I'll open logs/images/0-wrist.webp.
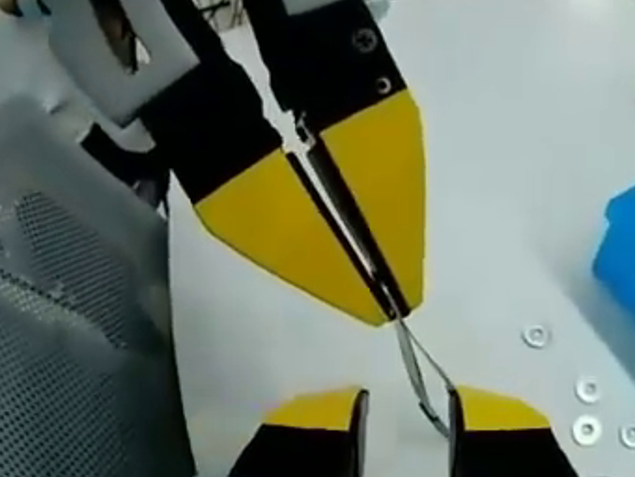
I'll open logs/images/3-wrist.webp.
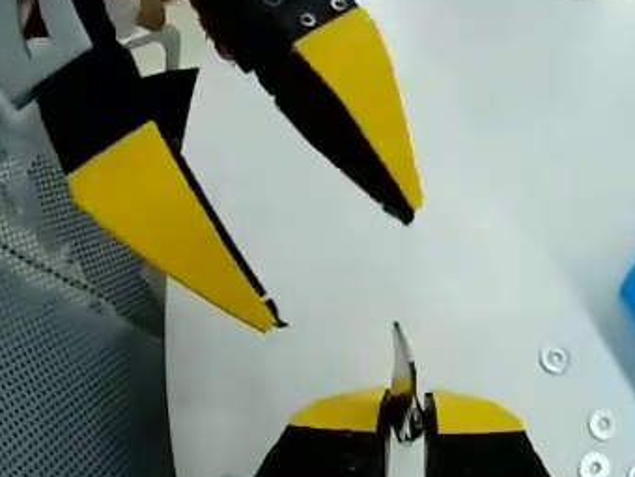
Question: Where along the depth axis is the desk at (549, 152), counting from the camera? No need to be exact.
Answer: 10 inches.

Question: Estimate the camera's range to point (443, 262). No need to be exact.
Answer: 8 inches.

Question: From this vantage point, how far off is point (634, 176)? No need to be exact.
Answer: 9 inches.

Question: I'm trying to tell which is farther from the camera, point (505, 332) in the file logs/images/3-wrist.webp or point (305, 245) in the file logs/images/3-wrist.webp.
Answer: Point (305, 245) in the file logs/images/3-wrist.webp.

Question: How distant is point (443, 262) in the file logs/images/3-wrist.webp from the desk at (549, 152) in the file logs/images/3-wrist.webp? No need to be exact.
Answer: 6 inches.

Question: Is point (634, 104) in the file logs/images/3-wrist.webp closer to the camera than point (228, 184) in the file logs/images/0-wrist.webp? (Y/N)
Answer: N.

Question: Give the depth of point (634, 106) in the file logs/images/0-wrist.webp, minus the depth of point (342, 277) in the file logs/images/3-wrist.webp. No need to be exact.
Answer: 4 inches.

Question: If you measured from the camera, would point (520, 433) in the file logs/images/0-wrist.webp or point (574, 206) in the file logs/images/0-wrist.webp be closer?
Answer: Point (520, 433) in the file logs/images/0-wrist.webp.

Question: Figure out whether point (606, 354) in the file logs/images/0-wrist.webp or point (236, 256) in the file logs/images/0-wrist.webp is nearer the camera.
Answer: Point (606, 354) in the file logs/images/0-wrist.webp.

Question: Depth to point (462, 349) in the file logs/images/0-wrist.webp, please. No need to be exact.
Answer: 8 inches.

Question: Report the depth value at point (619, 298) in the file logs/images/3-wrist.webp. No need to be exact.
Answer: 7 inches.

